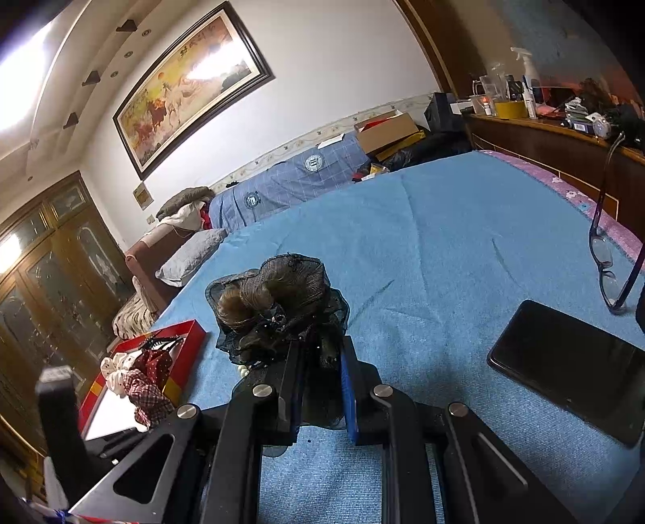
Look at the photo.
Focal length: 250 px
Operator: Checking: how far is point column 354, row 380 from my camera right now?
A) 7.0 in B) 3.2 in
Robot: B
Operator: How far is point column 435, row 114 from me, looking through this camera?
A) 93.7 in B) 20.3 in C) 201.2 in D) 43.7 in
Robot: D
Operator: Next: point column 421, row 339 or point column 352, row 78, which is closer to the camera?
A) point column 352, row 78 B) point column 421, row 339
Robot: B
